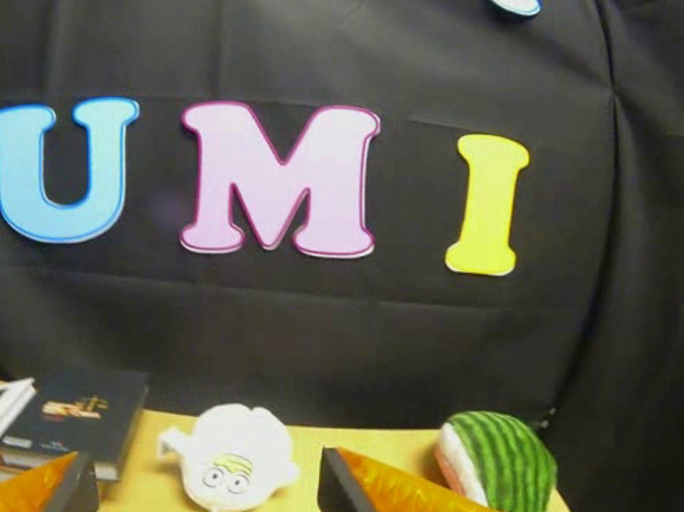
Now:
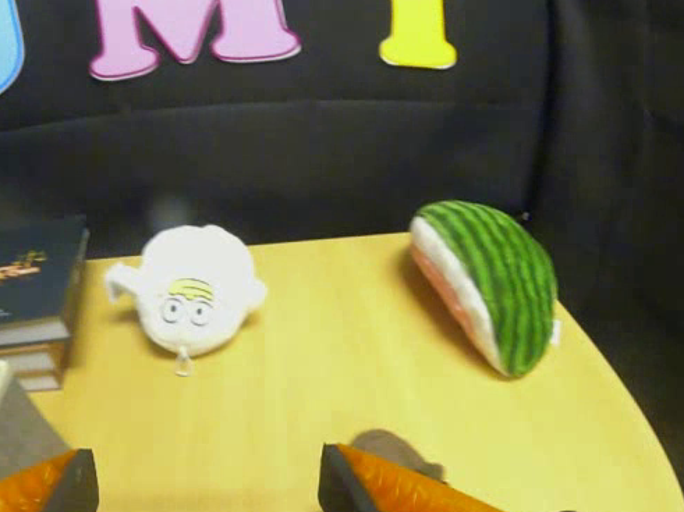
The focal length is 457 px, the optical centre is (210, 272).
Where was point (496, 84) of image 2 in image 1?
[548, 288]
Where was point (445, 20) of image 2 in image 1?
[511, 223]
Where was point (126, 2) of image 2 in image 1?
[225, 176]
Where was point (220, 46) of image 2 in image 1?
[302, 237]
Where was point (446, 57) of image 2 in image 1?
[505, 264]
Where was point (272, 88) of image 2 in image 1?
[340, 283]
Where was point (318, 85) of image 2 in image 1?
[382, 285]
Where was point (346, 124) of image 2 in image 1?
[401, 320]
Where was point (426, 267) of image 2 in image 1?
[445, 468]
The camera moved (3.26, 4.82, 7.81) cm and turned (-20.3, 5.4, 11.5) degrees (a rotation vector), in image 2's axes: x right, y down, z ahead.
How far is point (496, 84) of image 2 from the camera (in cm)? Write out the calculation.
Same point in image 1: (548, 288)
Lens distortion: too large to triangulate
Depth ≈ 71.7 cm
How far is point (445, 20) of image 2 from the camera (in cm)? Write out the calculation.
Same point in image 1: (511, 223)
Lens distortion: too large to triangulate
Depth ≈ 64.4 cm
